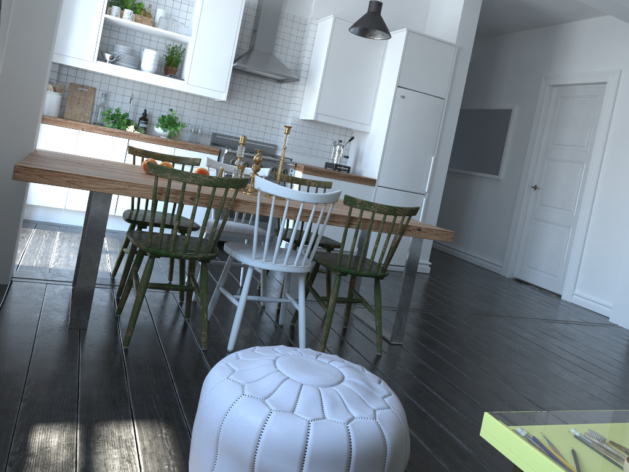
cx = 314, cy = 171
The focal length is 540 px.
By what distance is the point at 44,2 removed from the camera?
2799 millimetres

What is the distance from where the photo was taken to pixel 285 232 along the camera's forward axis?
143 inches

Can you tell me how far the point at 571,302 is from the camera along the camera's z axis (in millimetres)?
5657

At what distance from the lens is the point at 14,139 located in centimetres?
281

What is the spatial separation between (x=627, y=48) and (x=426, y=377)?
4527mm

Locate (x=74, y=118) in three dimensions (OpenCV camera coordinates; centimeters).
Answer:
(-219, -48, 492)

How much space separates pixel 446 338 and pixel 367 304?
76 centimetres

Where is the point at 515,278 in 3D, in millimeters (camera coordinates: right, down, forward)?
(2498, 1331, 6717)

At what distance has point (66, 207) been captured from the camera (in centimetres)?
454

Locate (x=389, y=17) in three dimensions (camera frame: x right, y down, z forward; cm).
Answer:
(82, -169, 594)

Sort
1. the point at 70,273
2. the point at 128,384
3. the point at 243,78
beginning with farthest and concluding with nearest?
the point at 243,78
the point at 70,273
the point at 128,384

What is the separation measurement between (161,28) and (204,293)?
10.1 feet

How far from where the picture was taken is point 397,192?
17.6 feet

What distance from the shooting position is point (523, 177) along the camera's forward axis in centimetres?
655

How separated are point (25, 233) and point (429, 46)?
3.94 meters

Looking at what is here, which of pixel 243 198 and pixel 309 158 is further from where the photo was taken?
pixel 309 158

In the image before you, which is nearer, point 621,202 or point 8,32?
point 8,32

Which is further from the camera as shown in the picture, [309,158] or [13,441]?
[309,158]

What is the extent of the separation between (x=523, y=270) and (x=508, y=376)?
12.2 feet

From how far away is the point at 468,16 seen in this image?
18.4 ft

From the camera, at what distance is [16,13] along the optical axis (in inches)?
108

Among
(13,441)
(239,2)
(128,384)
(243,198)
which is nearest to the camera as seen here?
(13,441)

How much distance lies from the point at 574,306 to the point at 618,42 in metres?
2.79
